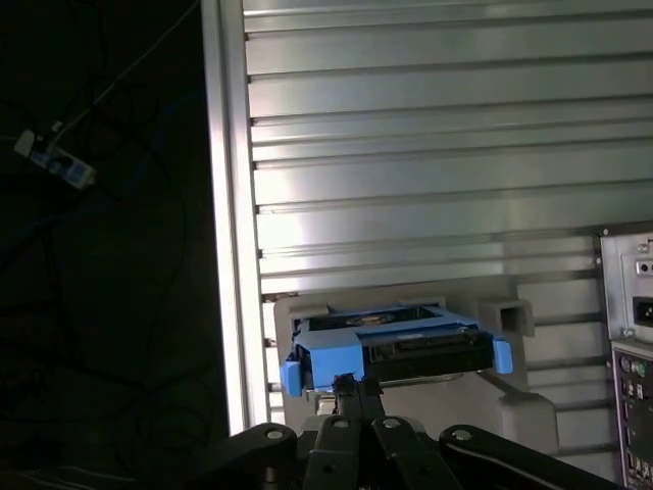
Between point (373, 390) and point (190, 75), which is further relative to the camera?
point (190, 75)

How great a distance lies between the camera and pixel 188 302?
44.93 inches

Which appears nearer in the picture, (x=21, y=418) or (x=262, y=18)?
(x=262, y=18)

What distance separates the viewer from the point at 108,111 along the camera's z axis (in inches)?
45.42

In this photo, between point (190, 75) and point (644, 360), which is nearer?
point (644, 360)

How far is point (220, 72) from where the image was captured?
35.8 cm

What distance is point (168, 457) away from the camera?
3.728 feet

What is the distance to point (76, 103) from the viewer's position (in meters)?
1.148

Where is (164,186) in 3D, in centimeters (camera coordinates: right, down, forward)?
(-46.3, -18.2, 115.3)

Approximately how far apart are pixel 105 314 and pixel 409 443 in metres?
1.218

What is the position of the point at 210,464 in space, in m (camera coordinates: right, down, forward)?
(-0.027, 0.051, 0.095)

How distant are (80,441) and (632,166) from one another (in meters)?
1.374

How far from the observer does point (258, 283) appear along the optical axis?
0.357 m

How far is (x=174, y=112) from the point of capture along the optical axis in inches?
45.84

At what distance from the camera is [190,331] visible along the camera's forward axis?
44.85 inches

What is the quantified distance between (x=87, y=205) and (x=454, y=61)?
110.8 centimetres

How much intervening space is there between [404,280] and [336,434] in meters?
0.262
